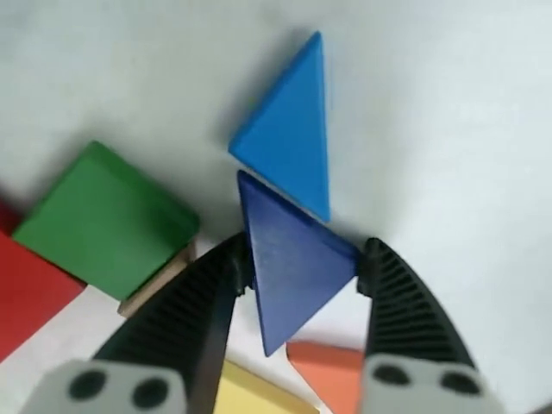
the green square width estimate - 3.5 centimeters.
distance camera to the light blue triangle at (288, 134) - 9.7 centimeters.
